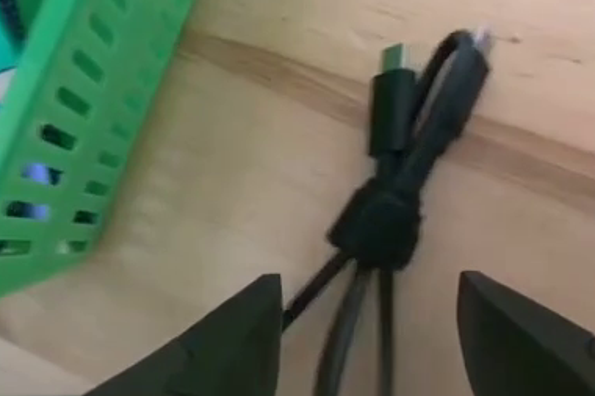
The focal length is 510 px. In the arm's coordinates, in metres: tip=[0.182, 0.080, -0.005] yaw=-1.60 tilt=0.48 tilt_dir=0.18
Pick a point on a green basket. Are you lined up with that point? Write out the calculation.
Green basket: at (64, 126)
Spot straight below the gripper: (376, 289)
Offset right in the picture ≈ -0.055 m
Offset up in the picture ≈ 0.030 m
Picture right, in the arm's axes = (cos(yaw), sin(yaw)) = (cos(-1.60), sin(-1.60)) = (-0.029, -1.000)
Picture up, in the arm's axes = (-sin(yaw), cos(yaw)) = (1.000, -0.029)
Move = offset right * picture right + offset up * picture up = -0.055 * (-0.029, -1.000) + 0.030 * (1.000, -0.029) = (0.032, 0.054) m
Goal = tip + move = (0.182, 0.080) + (0.032, 0.054) = (0.214, 0.134) m
Length of the move = sqrt(0.032^2 + 0.054^2) = 0.063 m
Lined up (within 0.02 m)? 0.063 >= 0.02, so no
